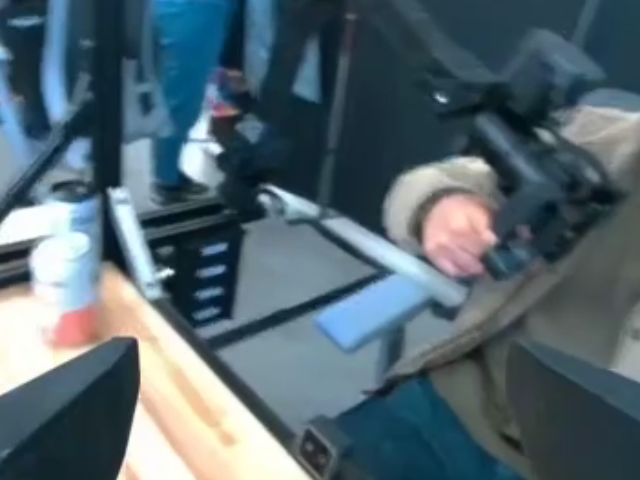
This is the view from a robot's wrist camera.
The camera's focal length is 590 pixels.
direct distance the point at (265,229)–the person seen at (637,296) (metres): 2.03
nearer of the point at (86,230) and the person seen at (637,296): point at (86,230)
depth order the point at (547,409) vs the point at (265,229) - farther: point at (265,229)
